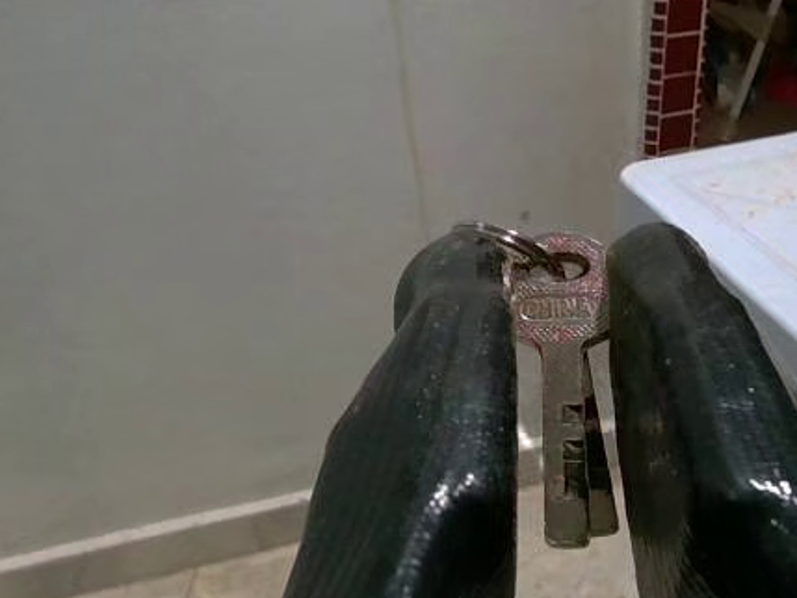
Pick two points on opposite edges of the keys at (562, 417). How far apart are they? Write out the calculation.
Real size: about 4.1 cm
Opposite edges: (554, 234), (568, 546)
Size in pixels = sqrt((568 - 554)^2 + (546 - 234)^2) = 312 px
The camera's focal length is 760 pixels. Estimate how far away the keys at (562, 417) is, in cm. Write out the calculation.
Distance = focal length * real size / size in pixels = 760 * 4.1 / 312 = 10.0 cm
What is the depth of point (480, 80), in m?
0.886
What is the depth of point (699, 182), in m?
0.486
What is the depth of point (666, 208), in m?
0.455
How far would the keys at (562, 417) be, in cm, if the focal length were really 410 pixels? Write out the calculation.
Distance = focal length * real size / size in pixels = 410 * 4.1 / 312 = 5.4 cm
